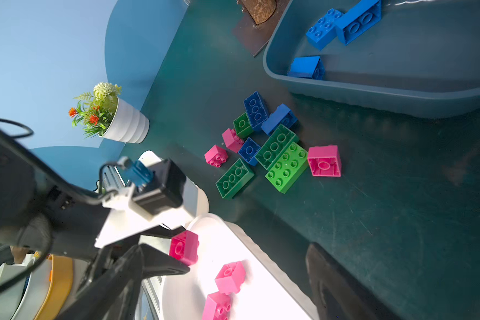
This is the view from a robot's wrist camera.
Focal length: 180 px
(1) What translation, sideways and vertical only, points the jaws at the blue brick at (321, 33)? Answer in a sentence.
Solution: Move the gripper 16 cm to the right and 11 cm up.
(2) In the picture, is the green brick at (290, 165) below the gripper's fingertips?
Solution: No.
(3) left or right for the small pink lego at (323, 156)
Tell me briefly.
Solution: Pretty sure it's right.
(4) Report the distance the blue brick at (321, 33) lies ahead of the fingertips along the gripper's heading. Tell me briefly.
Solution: About 26 cm along the axis.
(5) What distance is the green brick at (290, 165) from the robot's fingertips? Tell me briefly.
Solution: The gap is 19 cm.
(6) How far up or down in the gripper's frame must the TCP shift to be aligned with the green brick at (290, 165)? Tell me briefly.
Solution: Shift 4 cm down.
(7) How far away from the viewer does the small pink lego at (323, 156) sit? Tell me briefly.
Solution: 22 cm from the camera.
